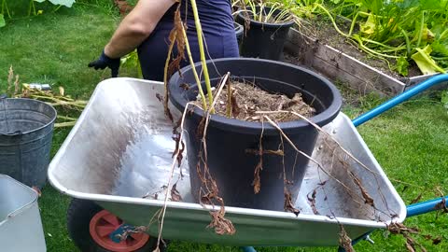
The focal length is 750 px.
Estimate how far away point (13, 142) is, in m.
2.418
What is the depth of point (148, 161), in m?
2.053
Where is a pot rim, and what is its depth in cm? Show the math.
Pixel: (256, 125)
Opposite edges: (170, 95), (340, 108)
Apparent size = sqrt((340 - 170)^2 + (108 - 95)^2) = 170 px
Physical size: about 37.1 cm
Distance = focal length * physical size / apparent size = 750 * 37.1 / 170 = 163.7 cm
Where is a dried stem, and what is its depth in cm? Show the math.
Pixel: (170, 178)
Opposite edges: (157, 245), (190, 102)
Apparent size = sqrt((190 - 157)^2 + (245 - 102)^2) = 147 px
Physical size: about 31.1 cm
Distance = focal length * physical size / apparent size = 750 * 31.1 / 147 = 158.7 cm
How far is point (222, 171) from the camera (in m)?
1.739
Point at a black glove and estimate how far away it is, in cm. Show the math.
Pixel: (106, 63)
Opposite edges: (90, 63), (119, 67)
Apparent size = sqrt((119 - 90)^2 + (67 - 63)^2) = 29 px
Physical size: about 9.9 cm
Distance = focal length * physical size / apparent size = 750 * 9.9 / 29 = 256.0 cm
